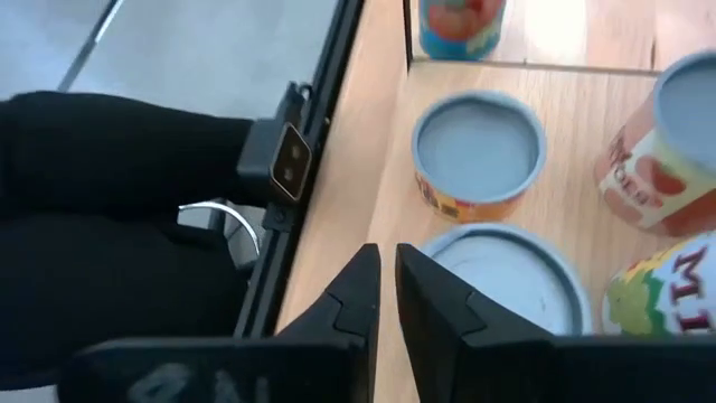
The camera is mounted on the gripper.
**Question:** to get to the blue-topped can seen at <506, 292>, which way does the gripper go and how far on each axis
Measure in centimetres.
**Answer:** I'd say 4.4 cm right, 2.3 cm down and 1.7 cm forward.

